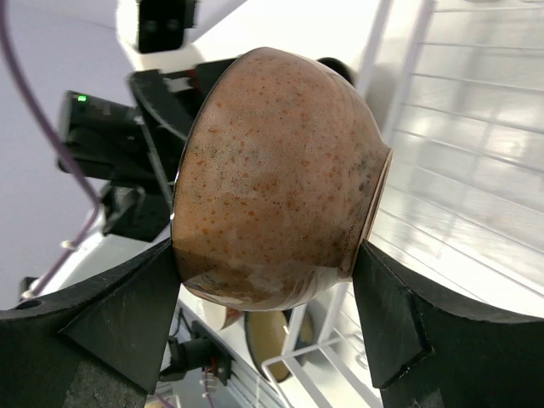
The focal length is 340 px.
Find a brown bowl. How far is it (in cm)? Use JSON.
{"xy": [286, 159], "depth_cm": 11.4}
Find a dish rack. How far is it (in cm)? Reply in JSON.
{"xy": [460, 218], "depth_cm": 31.7}
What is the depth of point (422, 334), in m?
0.07
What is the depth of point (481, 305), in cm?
7.5
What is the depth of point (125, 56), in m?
0.87
